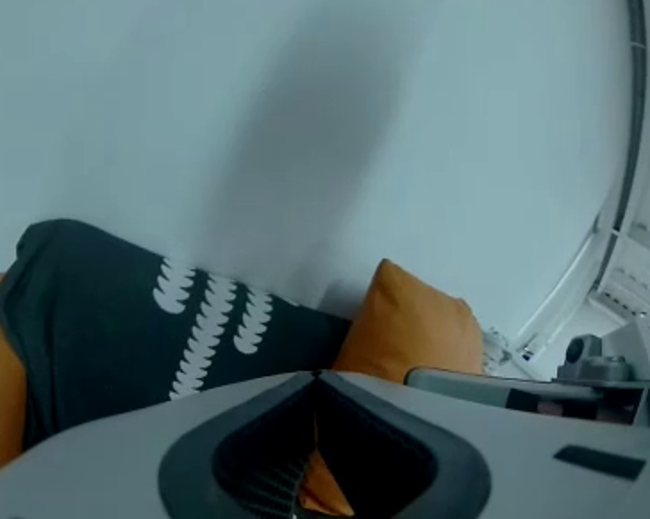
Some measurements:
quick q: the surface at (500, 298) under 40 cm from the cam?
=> no
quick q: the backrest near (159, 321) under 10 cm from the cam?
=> no
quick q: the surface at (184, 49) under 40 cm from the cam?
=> yes
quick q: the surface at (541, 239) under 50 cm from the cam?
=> no
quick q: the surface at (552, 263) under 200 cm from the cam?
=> yes
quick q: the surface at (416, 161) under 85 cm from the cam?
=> yes
